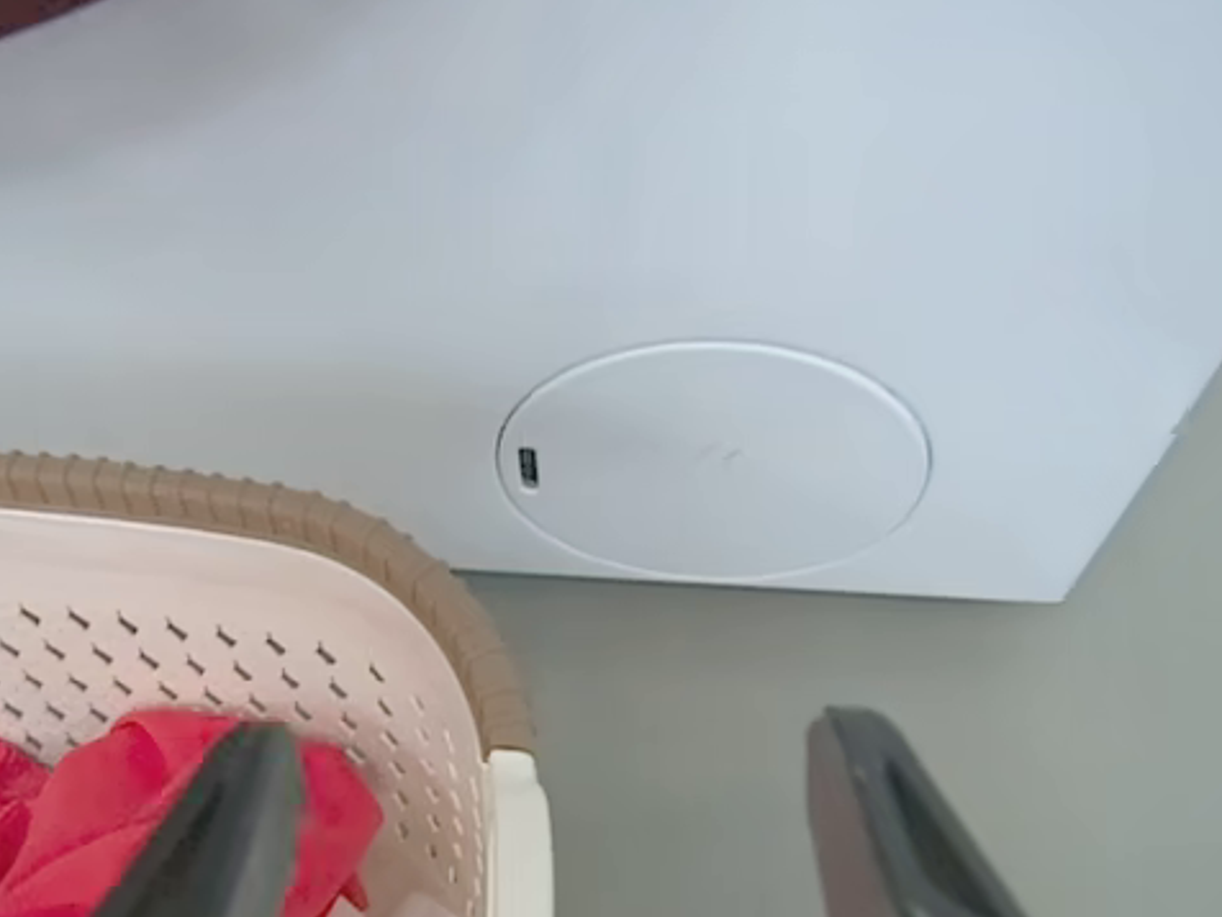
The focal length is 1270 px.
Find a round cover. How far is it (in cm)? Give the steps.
Pixel: (712, 458)
Edges: (496, 462), (930, 462)
Size in the image = 930 − 496 = 434 px
Physical size ≈ 10.1 cm
Distance from the camera = focal length × physical size ÷ size in the image = 1270 × 10.1 ÷ 434 = 29.6 cm
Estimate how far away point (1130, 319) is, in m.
0.238
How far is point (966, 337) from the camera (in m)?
0.249
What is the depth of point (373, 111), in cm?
21.8
